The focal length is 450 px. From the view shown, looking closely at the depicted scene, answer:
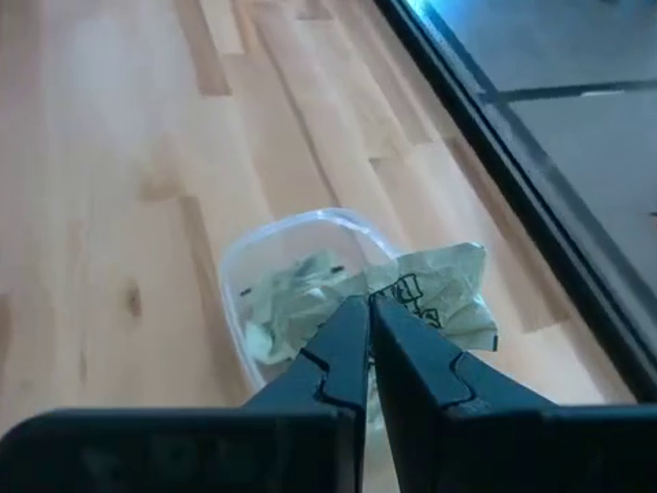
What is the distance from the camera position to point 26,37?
353 millimetres

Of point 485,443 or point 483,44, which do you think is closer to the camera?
point 485,443

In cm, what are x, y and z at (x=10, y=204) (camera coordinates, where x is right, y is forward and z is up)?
(-19.2, 26.9, 2.5)

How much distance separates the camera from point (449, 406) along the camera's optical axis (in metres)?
0.060

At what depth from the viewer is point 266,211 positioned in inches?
11.88

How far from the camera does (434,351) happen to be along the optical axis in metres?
0.076

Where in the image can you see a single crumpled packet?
(441,308)

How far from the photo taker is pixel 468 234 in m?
0.323

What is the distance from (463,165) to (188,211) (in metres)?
0.219

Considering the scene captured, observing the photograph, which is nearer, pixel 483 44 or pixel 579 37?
pixel 483 44

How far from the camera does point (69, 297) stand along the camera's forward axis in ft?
0.806

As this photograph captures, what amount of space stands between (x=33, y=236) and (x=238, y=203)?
121 millimetres

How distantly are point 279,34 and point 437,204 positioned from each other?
22.7cm

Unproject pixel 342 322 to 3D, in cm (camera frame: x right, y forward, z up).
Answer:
(0.3, 8.8, -1.5)

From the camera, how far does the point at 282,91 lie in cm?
37.4

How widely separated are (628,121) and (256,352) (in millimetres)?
2289

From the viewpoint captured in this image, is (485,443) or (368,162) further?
(368,162)

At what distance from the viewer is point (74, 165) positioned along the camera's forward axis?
294mm
